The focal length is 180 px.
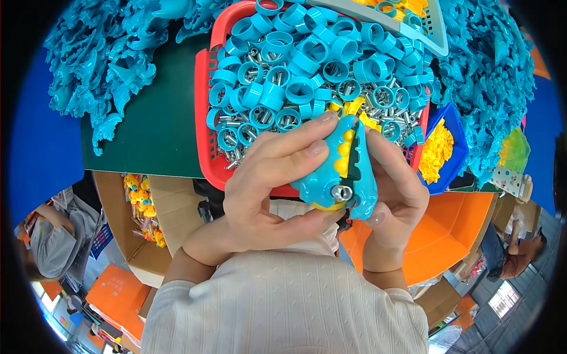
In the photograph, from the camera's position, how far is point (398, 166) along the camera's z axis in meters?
0.105

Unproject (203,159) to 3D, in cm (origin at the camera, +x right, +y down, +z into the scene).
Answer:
(-9.8, -2.1, 18.9)

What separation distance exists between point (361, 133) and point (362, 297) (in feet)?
0.629

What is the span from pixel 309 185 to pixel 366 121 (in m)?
0.126

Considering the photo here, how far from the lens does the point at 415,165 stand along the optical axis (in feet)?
0.707

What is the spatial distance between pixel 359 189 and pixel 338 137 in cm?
3.5

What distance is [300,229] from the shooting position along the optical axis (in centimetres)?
12.8

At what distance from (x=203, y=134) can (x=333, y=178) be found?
146 millimetres

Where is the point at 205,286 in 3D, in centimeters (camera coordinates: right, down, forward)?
(-9.3, 11.9, 15.9)

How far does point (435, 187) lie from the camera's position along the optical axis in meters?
0.264

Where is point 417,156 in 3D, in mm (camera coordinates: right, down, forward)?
(183, -31, 213)

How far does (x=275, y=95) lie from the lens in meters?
0.155

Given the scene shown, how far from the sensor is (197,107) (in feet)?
0.526

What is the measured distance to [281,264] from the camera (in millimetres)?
204

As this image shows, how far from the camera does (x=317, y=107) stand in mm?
166

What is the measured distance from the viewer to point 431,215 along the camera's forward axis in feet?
2.734
